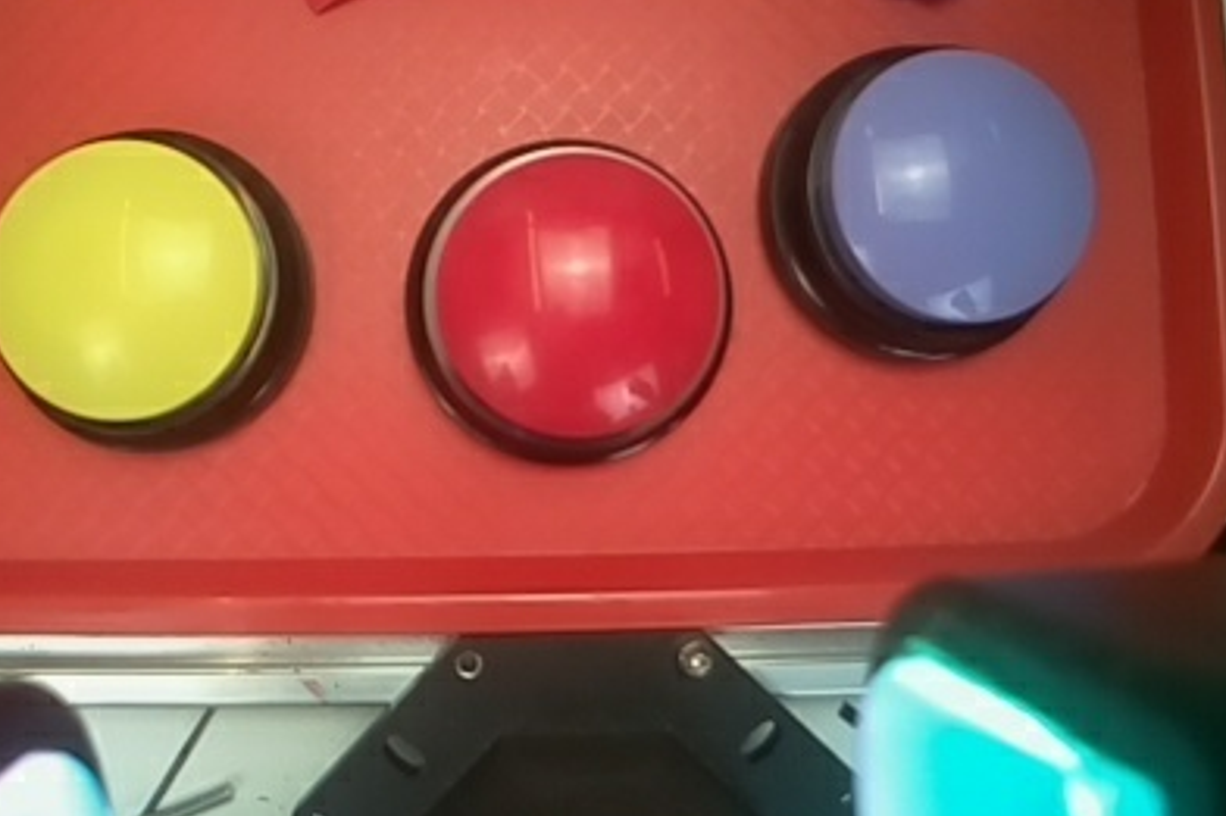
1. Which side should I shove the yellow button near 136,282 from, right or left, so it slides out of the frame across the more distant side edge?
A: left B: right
A: left
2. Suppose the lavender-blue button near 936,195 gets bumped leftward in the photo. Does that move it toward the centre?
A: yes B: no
A: yes
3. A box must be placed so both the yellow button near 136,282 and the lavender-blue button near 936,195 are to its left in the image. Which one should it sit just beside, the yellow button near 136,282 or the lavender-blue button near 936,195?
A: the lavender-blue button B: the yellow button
A: the lavender-blue button
